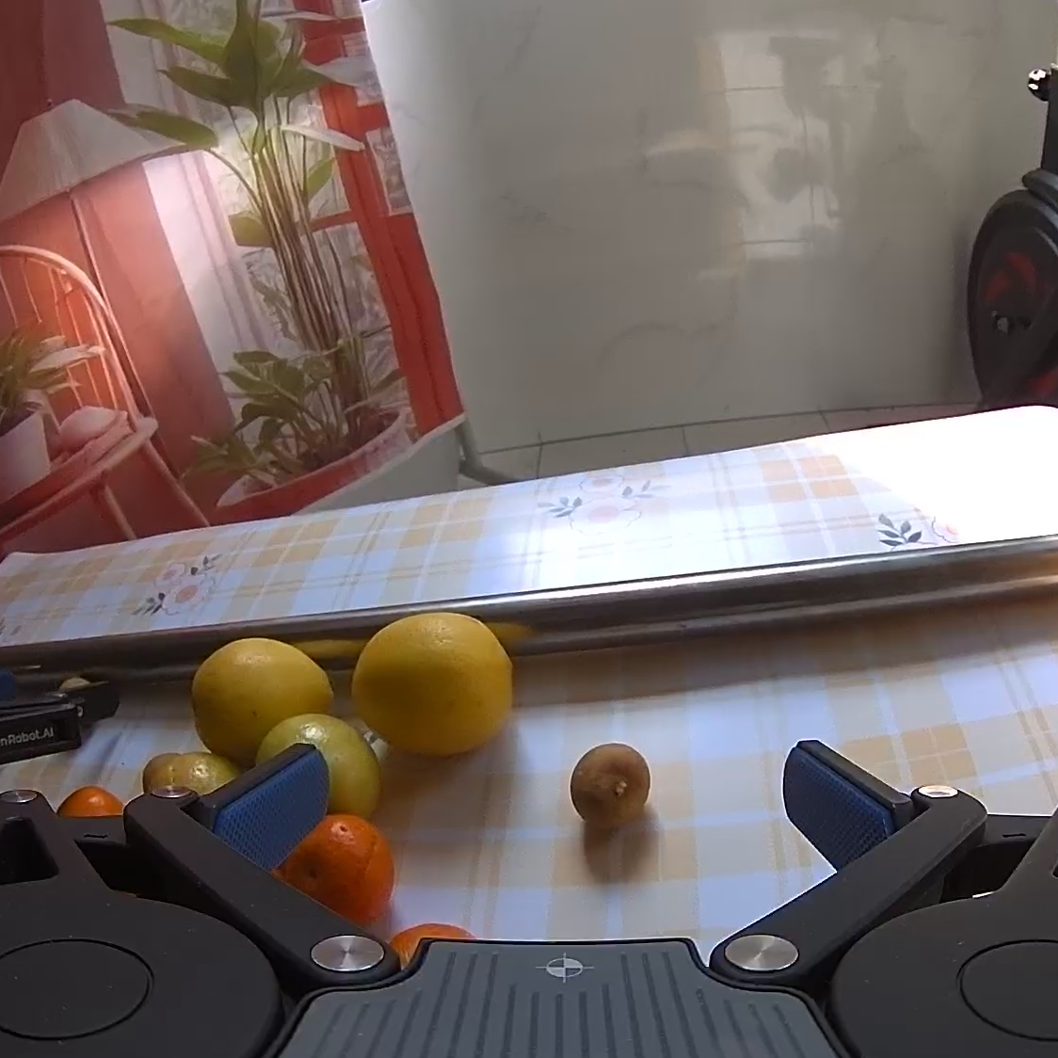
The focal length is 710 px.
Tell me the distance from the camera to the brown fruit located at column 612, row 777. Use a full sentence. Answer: The distance between the lens and the brown fruit located at column 612, row 777 is 225 mm.
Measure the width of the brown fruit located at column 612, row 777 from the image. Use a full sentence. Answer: Side to side, the width of the brown fruit located at column 612, row 777 is about 27 mm.
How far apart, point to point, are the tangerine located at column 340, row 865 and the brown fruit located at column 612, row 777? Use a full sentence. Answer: The tangerine located at column 340, row 865 and the brown fruit located at column 612, row 777 are 94 mm apart.
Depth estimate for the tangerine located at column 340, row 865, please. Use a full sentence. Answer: The estimated depth of the tangerine located at column 340, row 865 from the camera is 206 mm.
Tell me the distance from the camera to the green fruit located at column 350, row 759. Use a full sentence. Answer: The green fruit located at column 350, row 759 appears at a camera distance of 239 mm.
